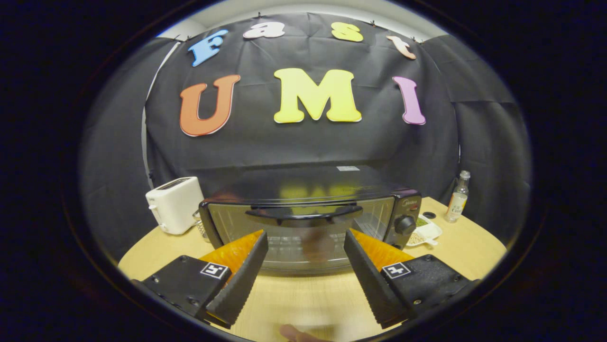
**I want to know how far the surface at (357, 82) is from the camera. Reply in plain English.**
Relative to the camera, the surface at (357, 82) sits at a depth of 20.8 in.

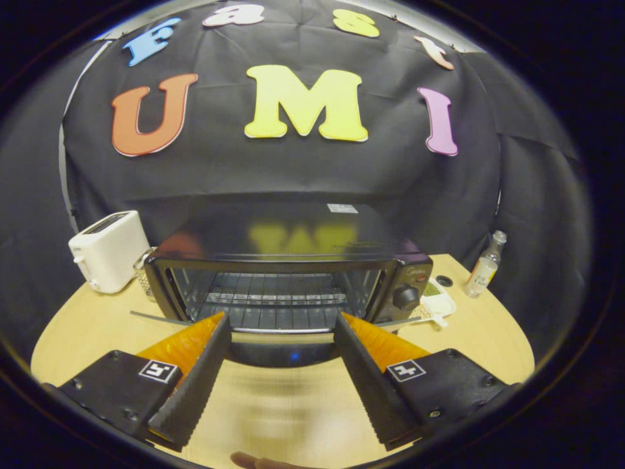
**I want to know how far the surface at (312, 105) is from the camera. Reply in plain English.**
Relative to the camera, the surface at (312, 105) sits at a depth of 18.6 in.

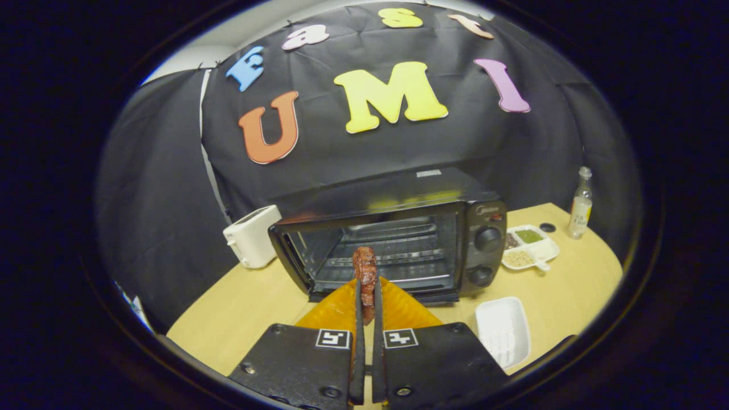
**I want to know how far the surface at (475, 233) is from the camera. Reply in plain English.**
Relative to the camera, the surface at (475, 233) sits at a depth of 7.4 in.

